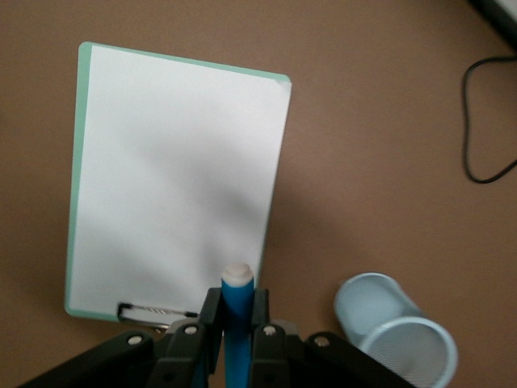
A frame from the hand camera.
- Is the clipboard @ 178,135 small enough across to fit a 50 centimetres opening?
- yes
